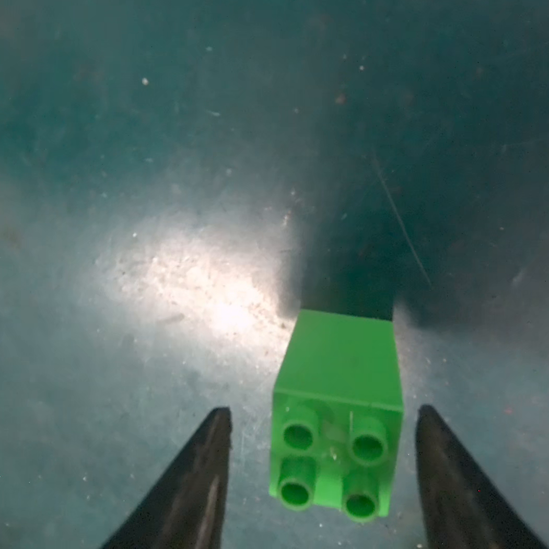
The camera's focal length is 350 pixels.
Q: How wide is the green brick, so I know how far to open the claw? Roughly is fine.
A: 3 cm
